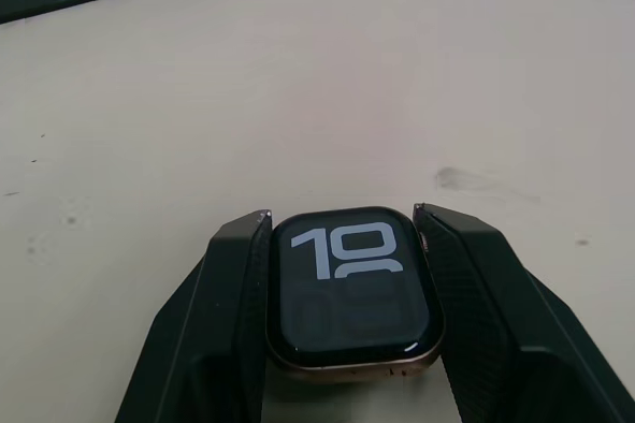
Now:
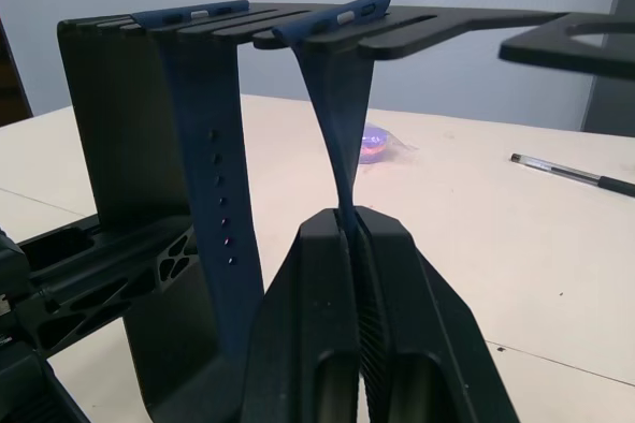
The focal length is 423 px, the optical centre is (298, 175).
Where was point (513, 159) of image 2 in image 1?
out of view
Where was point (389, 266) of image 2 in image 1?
on the gripper
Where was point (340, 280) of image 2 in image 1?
on the gripper
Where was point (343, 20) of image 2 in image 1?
moved
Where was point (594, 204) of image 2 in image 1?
out of view
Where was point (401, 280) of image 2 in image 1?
on the gripper
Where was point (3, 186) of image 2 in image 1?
out of view
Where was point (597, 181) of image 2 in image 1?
out of view
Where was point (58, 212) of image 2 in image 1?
out of view
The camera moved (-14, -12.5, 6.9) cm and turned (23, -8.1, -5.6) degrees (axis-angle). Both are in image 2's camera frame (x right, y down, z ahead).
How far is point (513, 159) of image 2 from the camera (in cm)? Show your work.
Same point in image 1: out of view, so can't triangulate
Estimated depth ≈ 46.5 cm
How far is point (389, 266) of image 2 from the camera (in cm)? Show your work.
Same point in image 1: it moves with the camera, so can't triangulate
Estimated depth ≈ 7.0 cm
